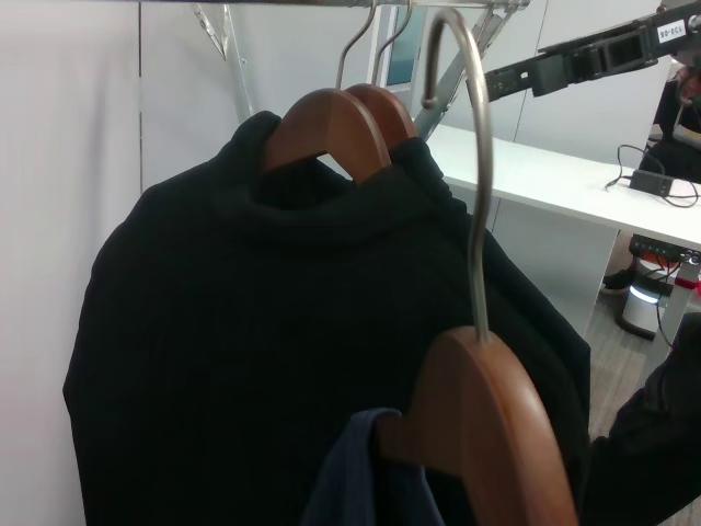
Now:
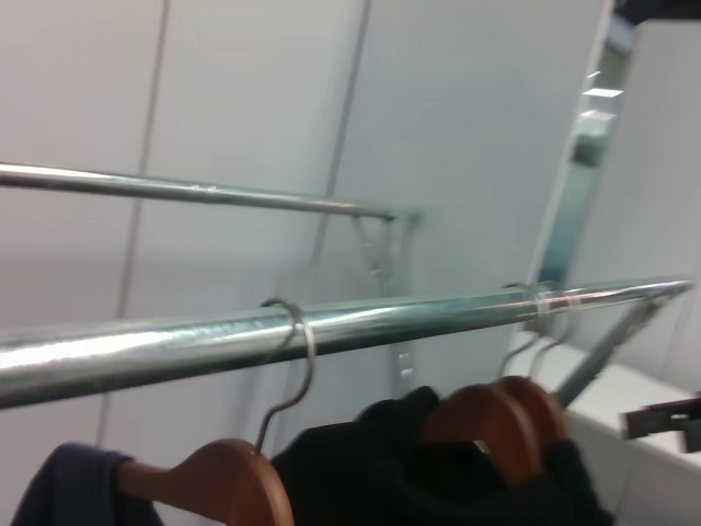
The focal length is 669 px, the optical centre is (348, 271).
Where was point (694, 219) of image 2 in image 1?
out of view
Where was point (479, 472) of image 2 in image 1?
[331, 188]
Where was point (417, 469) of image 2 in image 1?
[267, 196]
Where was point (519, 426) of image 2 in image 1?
[365, 123]
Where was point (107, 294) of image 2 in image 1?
out of view
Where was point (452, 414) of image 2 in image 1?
[296, 130]
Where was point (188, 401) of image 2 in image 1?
[24, 206]
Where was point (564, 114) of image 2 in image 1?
out of view
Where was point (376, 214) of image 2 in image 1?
out of view
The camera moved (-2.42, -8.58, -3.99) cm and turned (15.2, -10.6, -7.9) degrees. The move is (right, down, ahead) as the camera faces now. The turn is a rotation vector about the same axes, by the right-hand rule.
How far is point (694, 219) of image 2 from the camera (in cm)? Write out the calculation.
Match in image 1: out of view, so can't triangulate
Depth by eye ≈ 226.6 cm
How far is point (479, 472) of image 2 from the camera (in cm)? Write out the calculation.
Match in image 1: (331, 188)
Lens distortion: small
Without the rotation = (331, 188) rotated by (-15.2, 10.6, 7.9) degrees = (456, 374)
Disparity in y = 374 − 472 = -98 px
Pixels from centre = 374 − 271 = 103 px
Depth = (focal length × move down − pixels from centre × move ahead) ÷ disparity = (669 × (-8.58) − 103 × (-3.99)) ÷ (-98) = (-5740.02 − (-410.97)) ÷ (-98) = -5329.05 ÷ (-98) = 54.4 cm
